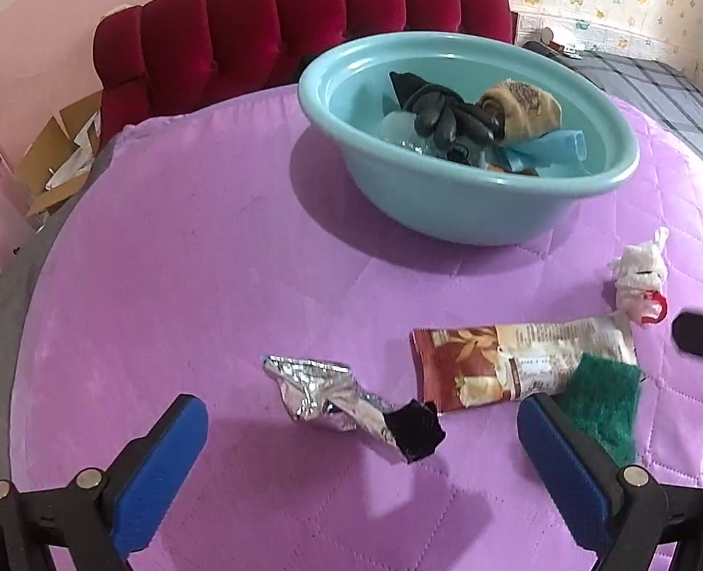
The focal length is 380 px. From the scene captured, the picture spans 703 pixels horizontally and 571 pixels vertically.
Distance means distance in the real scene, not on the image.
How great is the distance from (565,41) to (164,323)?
5.004ft

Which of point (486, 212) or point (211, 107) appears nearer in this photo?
point (486, 212)

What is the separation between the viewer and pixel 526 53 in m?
0.299

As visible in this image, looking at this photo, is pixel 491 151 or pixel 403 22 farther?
pixel 403 22

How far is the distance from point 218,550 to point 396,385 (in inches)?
5.53

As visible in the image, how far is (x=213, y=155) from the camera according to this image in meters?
0.346

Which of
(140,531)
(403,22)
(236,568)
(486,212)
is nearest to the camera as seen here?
(140,531)

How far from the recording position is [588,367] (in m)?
0.182

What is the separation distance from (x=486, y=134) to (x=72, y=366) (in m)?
0.341

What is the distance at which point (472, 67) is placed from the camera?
330mm

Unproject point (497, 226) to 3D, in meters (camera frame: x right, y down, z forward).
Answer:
(0.094, -0.038, 0.226)

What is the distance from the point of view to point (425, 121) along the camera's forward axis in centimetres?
23.7

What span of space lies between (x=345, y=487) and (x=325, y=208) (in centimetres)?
20.7

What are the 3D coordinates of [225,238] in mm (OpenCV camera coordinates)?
(-98, -37, 279)

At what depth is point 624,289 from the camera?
0.714ft

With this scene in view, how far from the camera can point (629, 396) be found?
7.18 inches

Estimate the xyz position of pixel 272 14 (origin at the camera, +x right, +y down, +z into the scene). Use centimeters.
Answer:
(-20.9, -70.9, 77.5)

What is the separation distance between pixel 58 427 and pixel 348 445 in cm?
20.2

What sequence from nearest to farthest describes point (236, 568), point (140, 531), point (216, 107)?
point (140, 531) → point (236, 568) → point (216, 107)

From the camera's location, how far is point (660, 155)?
33.3 centimetres

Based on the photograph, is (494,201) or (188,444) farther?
(494,201)

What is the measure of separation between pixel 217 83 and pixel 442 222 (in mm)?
897

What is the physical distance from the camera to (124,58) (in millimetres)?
723
